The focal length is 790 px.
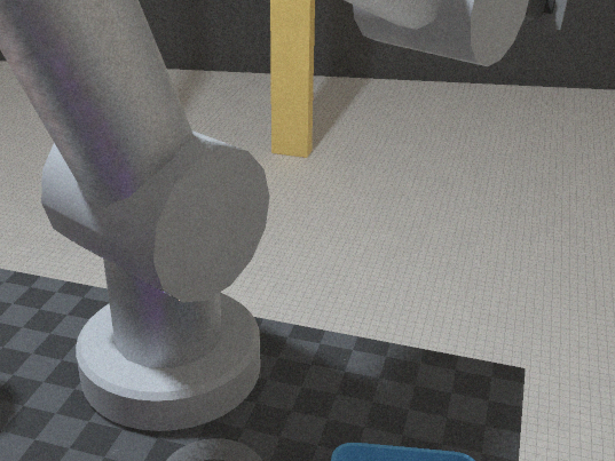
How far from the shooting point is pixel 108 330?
0.57m

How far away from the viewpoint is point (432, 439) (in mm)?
531

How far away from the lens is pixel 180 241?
0.46m

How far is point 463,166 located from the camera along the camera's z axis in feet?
8.46

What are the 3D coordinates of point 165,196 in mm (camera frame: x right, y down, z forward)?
(-80, -19, 442)

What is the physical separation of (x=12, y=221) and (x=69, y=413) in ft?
5.98

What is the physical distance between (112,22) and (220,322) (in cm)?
24.3

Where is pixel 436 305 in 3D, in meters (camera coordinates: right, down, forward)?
(0.310, 0.182, 1.912)

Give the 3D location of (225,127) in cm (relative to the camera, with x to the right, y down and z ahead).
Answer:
(-29.8, -37.1, 283.0)

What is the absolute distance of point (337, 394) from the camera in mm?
567

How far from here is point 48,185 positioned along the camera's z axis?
497 mm

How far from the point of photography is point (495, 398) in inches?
22.33

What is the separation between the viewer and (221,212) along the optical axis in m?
0.48

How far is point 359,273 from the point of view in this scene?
6.645ft
